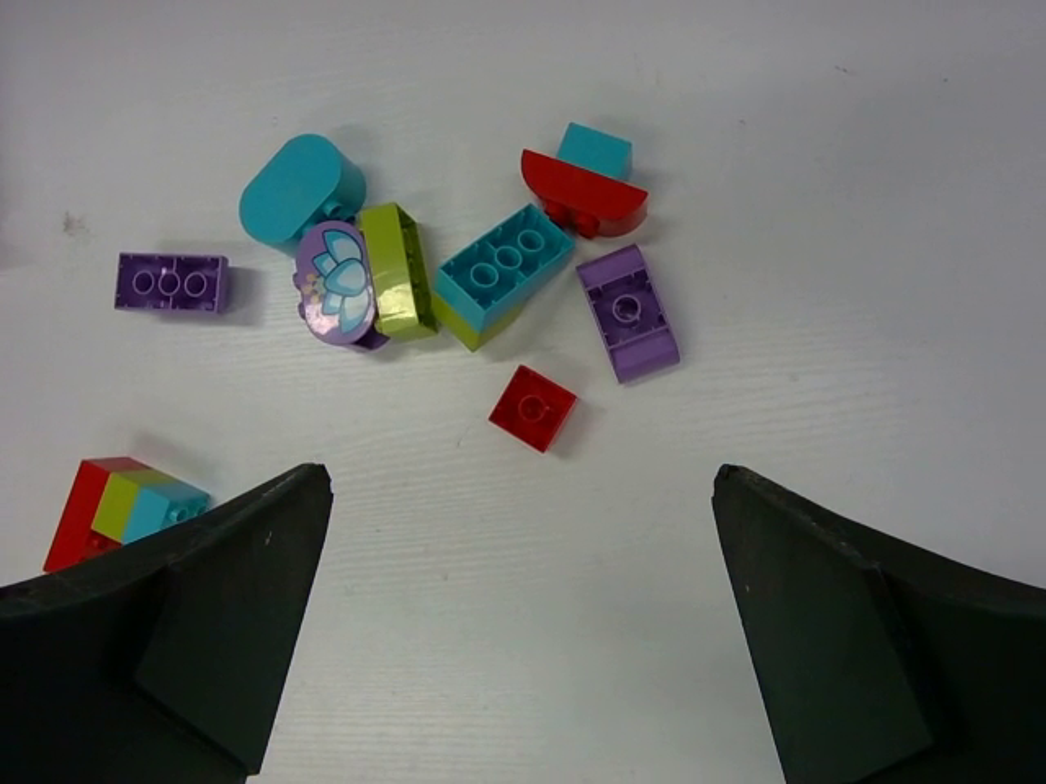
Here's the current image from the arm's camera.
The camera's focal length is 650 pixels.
the on-screen vertical direction for getting the small red plastic brick at pixel (531, 409) to the teal-blue brick at pixel (517, 257) is up
Toward the lime green brick at pixel (389, 229), the small red plastic brick at pixel (531, 409) must move in the image in this vertical direction: up.
